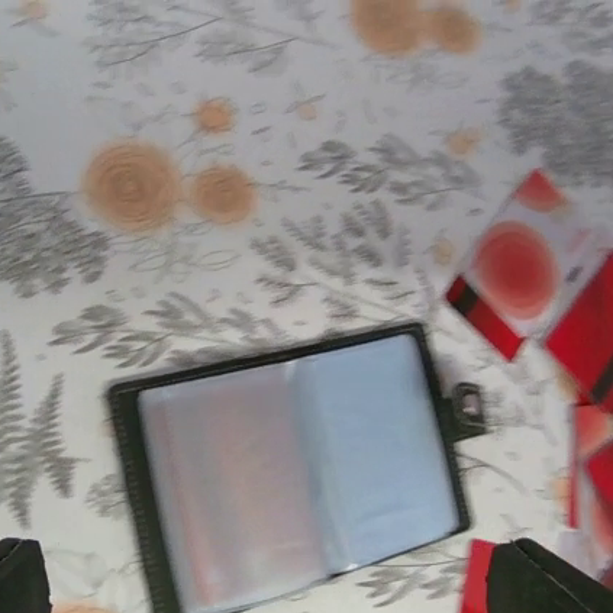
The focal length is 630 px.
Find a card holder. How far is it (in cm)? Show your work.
Position in the image: (293, 481)
Edges: (283, 349), (330, 575)
Size in the image = √((330 − 283)² + (575 − 349)²) = 231 px
Actual size ≈ 10.1 cm
Depth = focal length × actual size ÷ size in the image = 630 × 10.1 ÷ 231 = 27.5 cm
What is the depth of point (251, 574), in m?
0.26
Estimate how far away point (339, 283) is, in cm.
30.4
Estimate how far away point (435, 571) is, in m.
0.30
